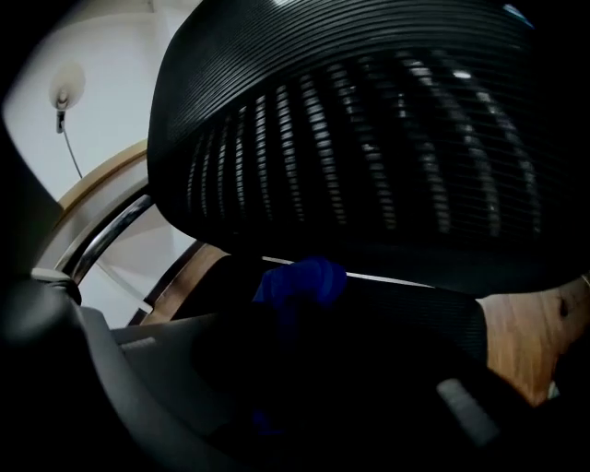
> how far the spot at pixel (x=223, y=149) from the spot at pixel (x=336, y=205)
In metres, please.
roughly 0.112 metres
> Find the ribbed backrest. Give the pixel, then the depth in metres.
(x=370, y=138), 0.062 metres
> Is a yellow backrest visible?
no
> Find the depth of the spot at pixel (x=196, y=132). In metres, please.
roughly 0.109 metres
